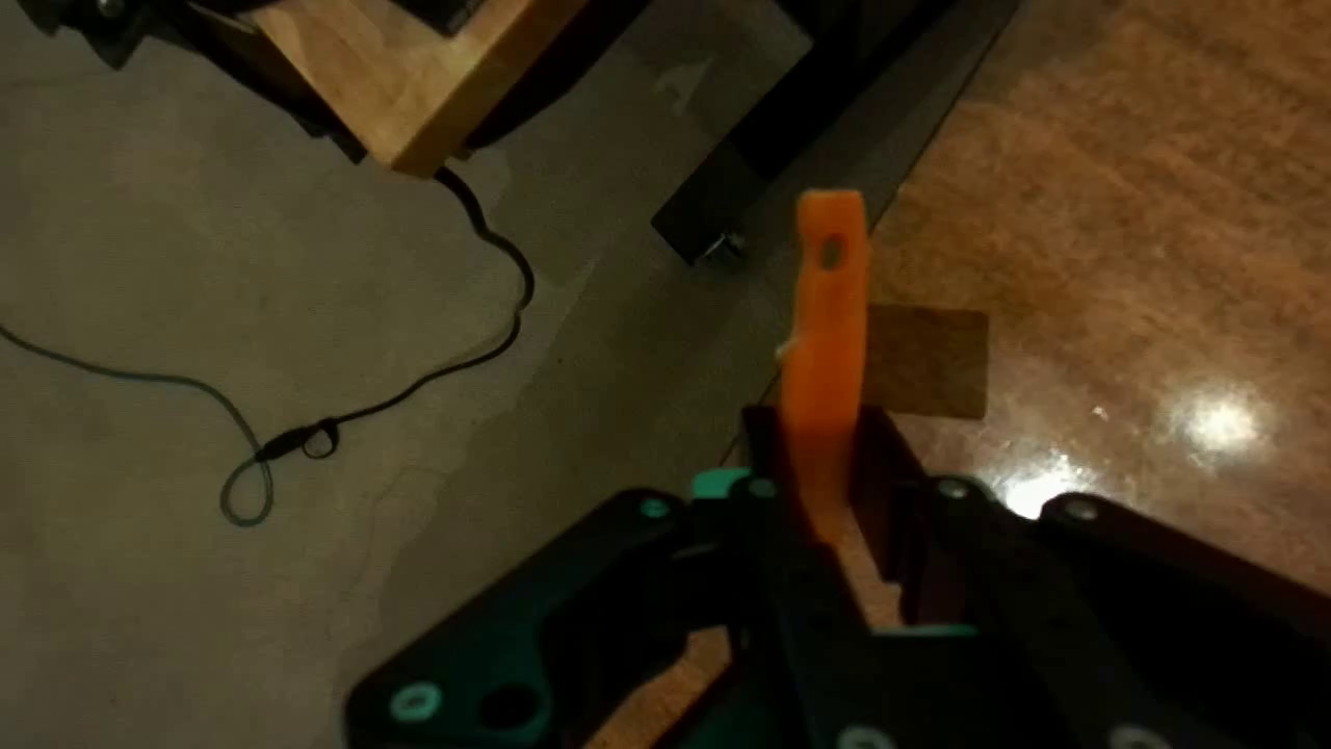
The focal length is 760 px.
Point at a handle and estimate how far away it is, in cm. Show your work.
Location: (828, 311)
Edge pixels: (781, 365), (864, 373)
Size in the image = √((864 - 781)² + (373 - 365)²) = 83 px
True size ≈ 1.6 cm
Distance from the camera = focal length × true size / size in the image = 760 × 1.6 / 83 = 14.7 cm
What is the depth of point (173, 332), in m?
1.209
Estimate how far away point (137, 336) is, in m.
1.225
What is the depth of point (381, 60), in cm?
27.9
